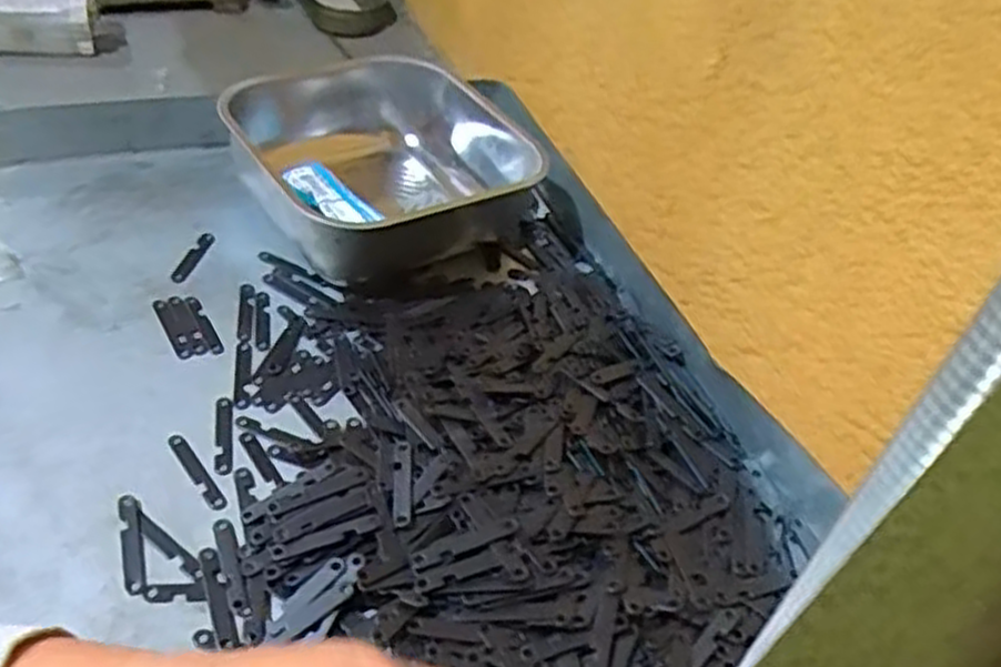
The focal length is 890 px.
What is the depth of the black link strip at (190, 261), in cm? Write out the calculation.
Endpoints: (210, 233), (174, 283)
Physical span ≈ 3.9 cm
Span in the image = √((210 − 174)² + (283 − 233)²) = 62 px
Depth = focal length × physical span / span in the image = 890 × 3.9 / 62 = 56.0 cm
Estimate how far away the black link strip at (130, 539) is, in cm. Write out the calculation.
Endpoints: (128, 495), (136, 595)
Physical span ≈ 4.6 cm
Span in the image = √((136 − 128)² + (595 − 495)²) = 100 px
Depth = focal length × physical span / span in the image = 890 × 4.6 / 100 = 40.9 cm
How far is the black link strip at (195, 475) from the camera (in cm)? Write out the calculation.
Endpoints: (172, 435), (221, 509)
Physical span ≈ 4.4 cm
Span in the image = √((221 − 172)² + (509 − 435)²) = 89 px
Depth = focal length × physical span / span in the image = 890 × 4.4 / 89 = 44.0 cm
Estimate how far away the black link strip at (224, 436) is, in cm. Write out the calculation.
Endpoints: (224, 397), (223, 474)
Physical span ≈ 3.9 cm
Span in the image = √((224 − 223)² + (474 − 397)²) = 77 px
Depth = focal length × physical span / span in the image = 890 × 3.9 / 77 = 45.1 cm
